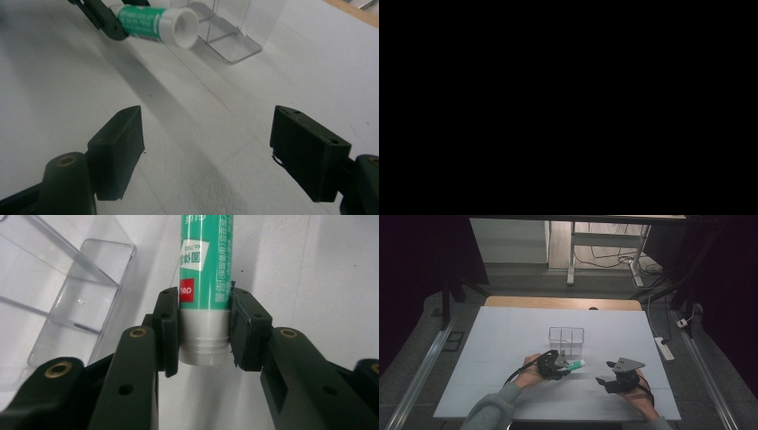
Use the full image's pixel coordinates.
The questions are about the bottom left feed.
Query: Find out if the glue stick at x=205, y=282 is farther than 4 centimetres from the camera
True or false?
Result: True.
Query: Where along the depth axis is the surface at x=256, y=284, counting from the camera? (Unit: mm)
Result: 142
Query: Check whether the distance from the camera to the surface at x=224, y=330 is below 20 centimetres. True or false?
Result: True.
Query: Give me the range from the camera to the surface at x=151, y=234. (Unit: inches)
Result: 6.8
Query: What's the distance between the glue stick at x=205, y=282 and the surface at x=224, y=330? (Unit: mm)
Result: 22
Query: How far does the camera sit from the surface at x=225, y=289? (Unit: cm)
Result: 8.1
